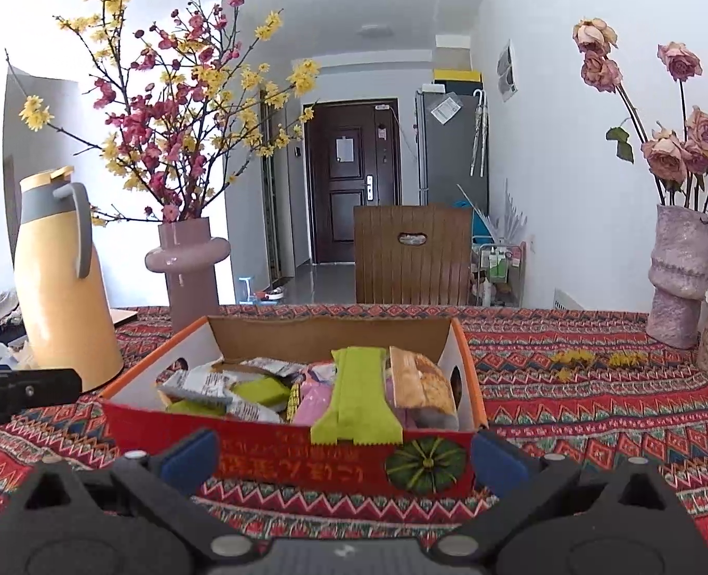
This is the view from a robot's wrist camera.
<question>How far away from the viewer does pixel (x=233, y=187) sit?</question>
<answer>292.2 centimetres</answer>
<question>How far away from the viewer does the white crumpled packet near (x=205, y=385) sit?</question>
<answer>30.3 centimetres</answer>
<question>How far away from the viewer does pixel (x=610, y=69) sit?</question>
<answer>42.5 centimetres</answer>
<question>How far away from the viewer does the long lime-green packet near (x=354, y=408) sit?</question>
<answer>23.3 centimetres</answer>
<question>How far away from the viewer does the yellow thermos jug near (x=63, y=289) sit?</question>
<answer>39.3 centimetres</answer>
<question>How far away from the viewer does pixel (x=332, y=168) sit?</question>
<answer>480.2 centimetres</answer>
